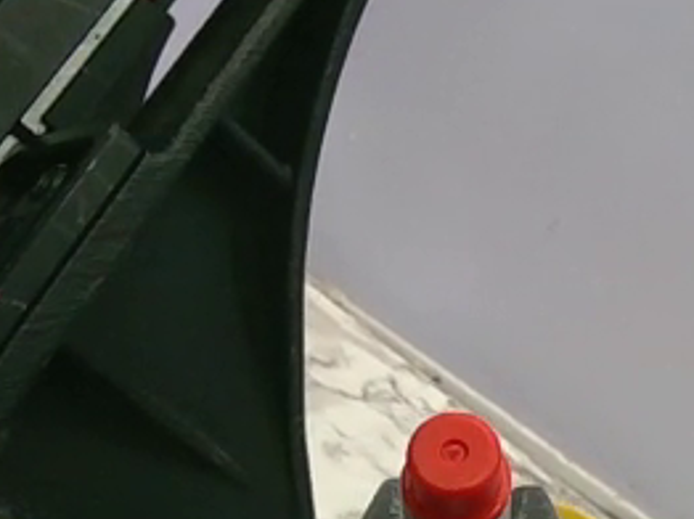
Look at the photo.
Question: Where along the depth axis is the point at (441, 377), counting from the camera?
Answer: The point at (441, 377) sits about 72.5 cm away.

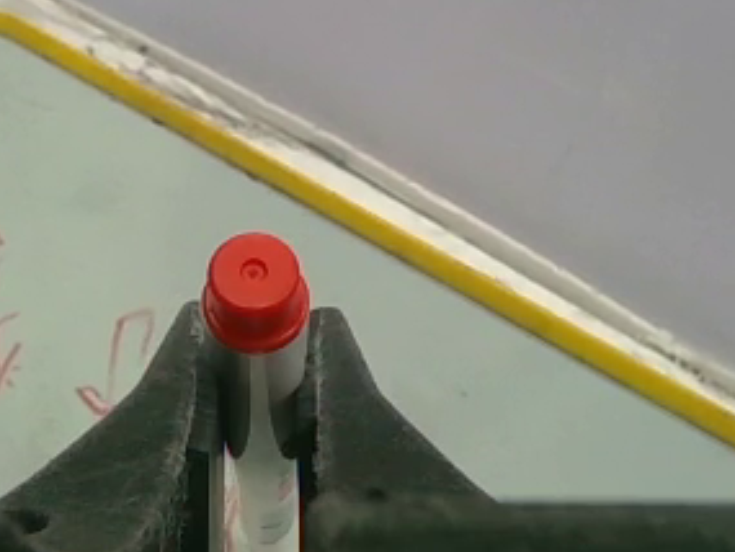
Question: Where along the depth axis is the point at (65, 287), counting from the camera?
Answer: The point at (65, 287) sits about 23.4 cm away.

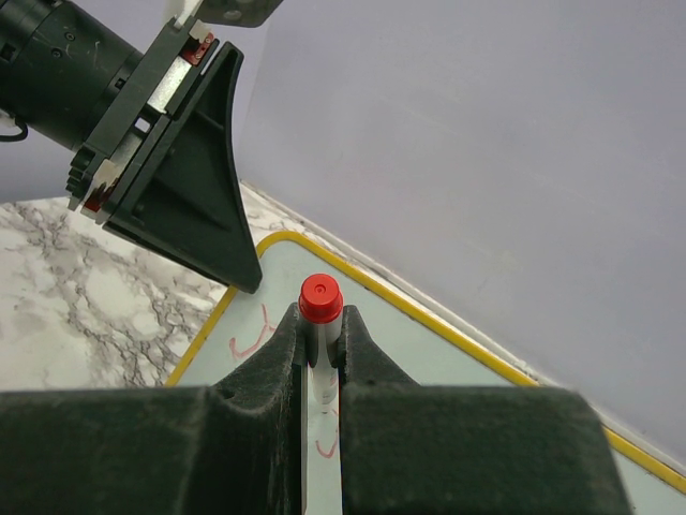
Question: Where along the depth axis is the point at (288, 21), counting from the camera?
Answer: The point at (288, 21) sits about 69.6 cm away.

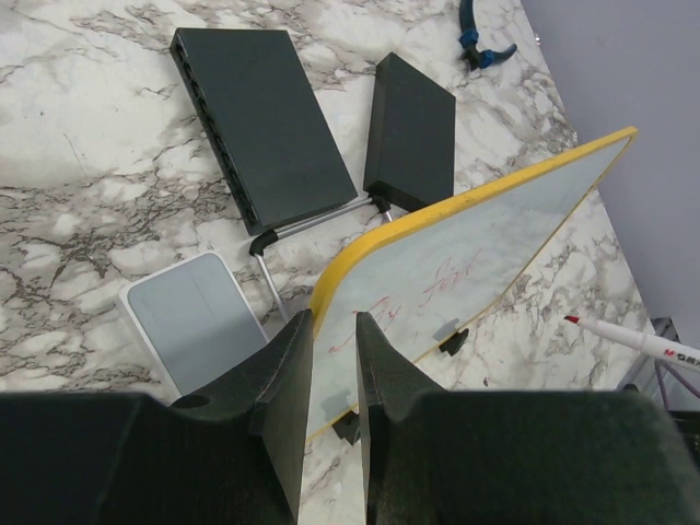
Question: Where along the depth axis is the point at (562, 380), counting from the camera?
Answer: The point at (562, 380) sits about 53.4 cm away.

